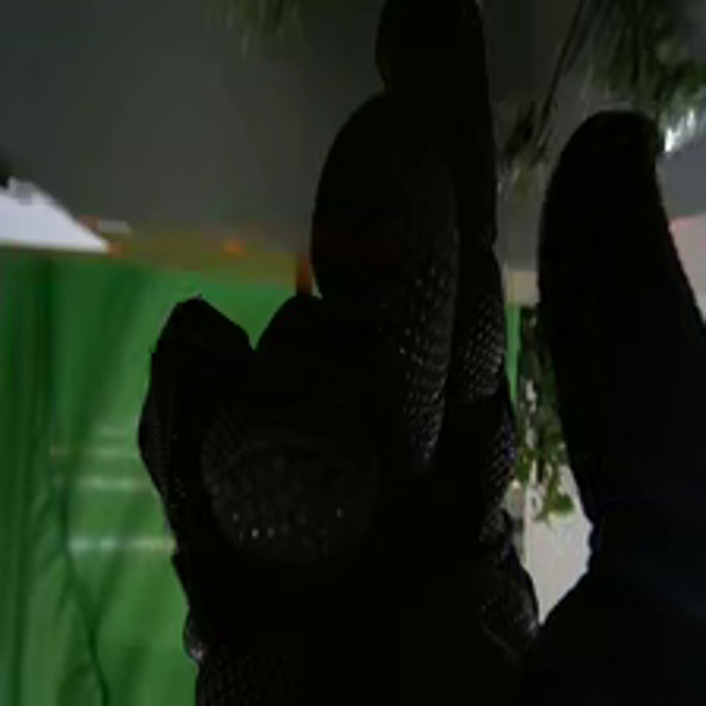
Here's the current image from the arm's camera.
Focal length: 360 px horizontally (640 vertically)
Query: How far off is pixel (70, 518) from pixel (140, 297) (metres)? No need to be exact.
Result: 0.45
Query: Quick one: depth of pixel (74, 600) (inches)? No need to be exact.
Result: 44
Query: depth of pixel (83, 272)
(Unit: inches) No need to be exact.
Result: 45
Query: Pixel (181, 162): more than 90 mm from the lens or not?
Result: yep
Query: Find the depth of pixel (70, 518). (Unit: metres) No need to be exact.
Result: 1.12
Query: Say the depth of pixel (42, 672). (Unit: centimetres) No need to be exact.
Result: 111
